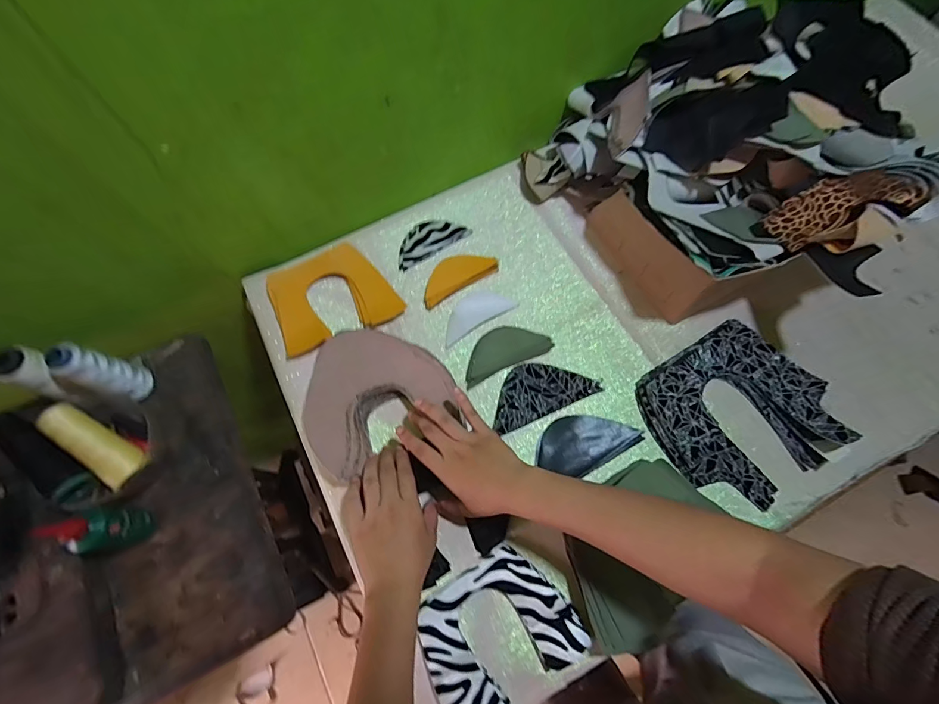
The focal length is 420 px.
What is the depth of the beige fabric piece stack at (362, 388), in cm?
50.4
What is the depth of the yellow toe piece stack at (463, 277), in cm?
57.7
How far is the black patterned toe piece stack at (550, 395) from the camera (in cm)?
52.3
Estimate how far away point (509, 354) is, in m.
0.527
